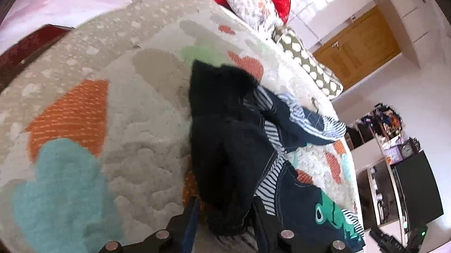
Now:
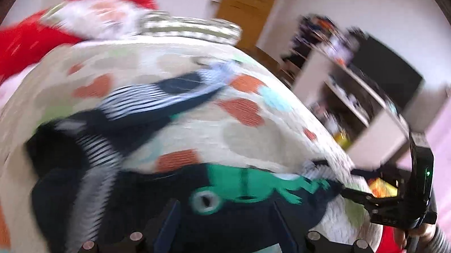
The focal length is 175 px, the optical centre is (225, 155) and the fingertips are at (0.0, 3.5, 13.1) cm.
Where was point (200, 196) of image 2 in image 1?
[317, 209]
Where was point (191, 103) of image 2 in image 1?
[317, 141]
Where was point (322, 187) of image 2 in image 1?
[358, 238]
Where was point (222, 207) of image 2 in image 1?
[324, 222]
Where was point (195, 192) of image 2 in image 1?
[316, 205]
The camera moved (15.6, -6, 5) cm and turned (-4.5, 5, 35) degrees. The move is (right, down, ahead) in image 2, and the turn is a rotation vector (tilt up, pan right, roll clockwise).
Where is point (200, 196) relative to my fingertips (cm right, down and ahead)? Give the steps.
In image 1: (317, 209)
Lens distortion: too large to triangulate
Depth ≈ 17.1 cm
Right of the camera = (x - centre x) * depth / focal length = (200 - 225) * 17.1 / 175 = -2.4 cm
Down from the camera = (y - centre y) * depth / focal length = (196 - 155) * 17.1 / 175 = 4.0 cm
From the fingertips = (right, down, depth) - fingertips = (-2.4, 4.0, 17.1) - (0.0, 3.5, 13.1) = (-2.4, 0.5, 4.0) cm
Is that point where the fingertips would close? no
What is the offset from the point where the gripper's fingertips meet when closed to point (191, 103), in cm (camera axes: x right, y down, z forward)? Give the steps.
In image 1: (317, 141)
Lens distortion: too large to triangulate
Depth ≈ 27.3 cm
Right of the camera ≈ -5.6 cm
Down from the camera ≈ -8.6 cm
From the fingertips = (right, down, depth) - fingertips = (-5.6, -8.6, 27.3) - (0.0, 3.5, 13.1) = (-5.6, -12.1, 14.2) cm
Is that point where the fingertips would close? no
